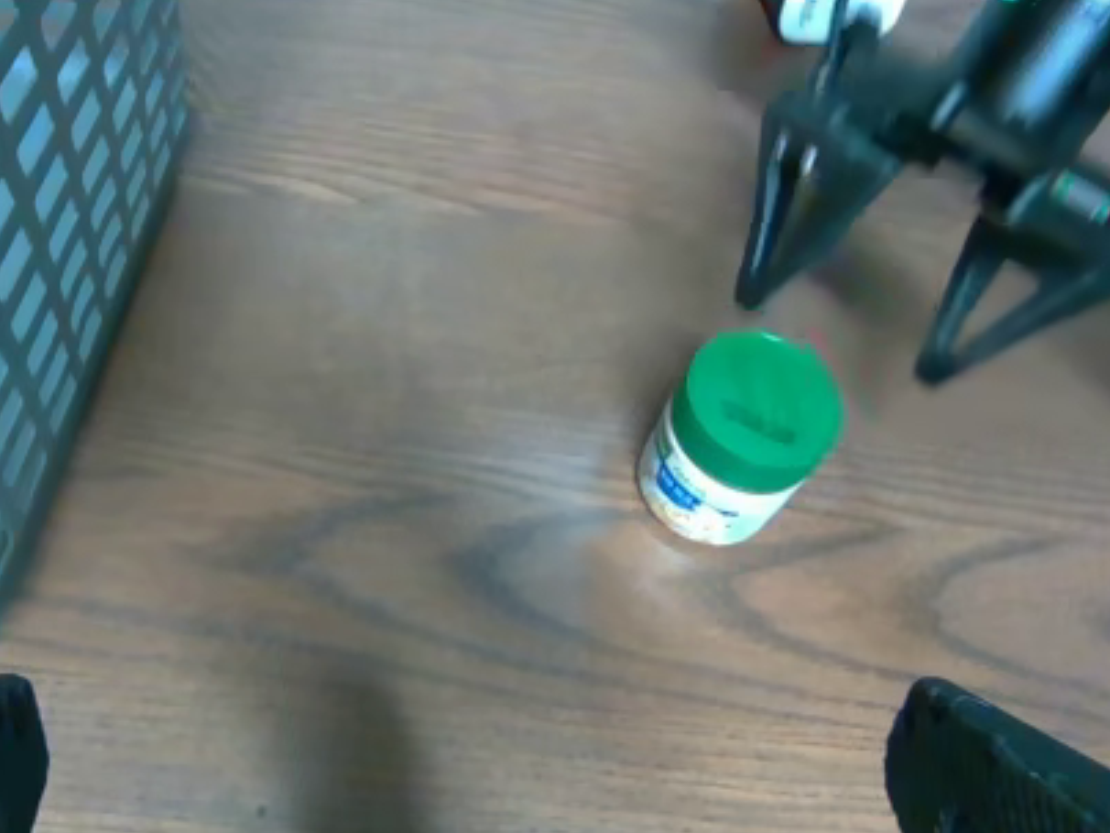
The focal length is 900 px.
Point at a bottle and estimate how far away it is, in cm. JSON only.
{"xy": [743, 438], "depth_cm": 34.5}
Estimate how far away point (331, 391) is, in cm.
44.6
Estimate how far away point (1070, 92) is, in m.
0.30
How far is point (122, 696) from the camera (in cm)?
36.4
